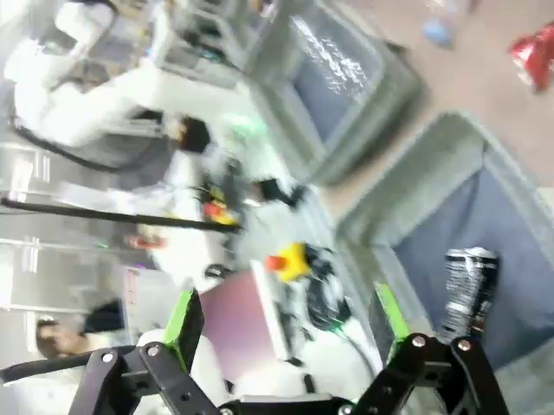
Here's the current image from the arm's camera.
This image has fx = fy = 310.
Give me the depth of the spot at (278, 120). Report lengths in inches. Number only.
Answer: 21
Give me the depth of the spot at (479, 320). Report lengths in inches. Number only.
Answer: 10
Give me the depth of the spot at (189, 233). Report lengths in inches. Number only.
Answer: 43
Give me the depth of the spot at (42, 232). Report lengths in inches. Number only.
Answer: 111
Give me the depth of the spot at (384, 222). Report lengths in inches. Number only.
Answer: 15
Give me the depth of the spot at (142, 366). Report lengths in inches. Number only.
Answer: 4
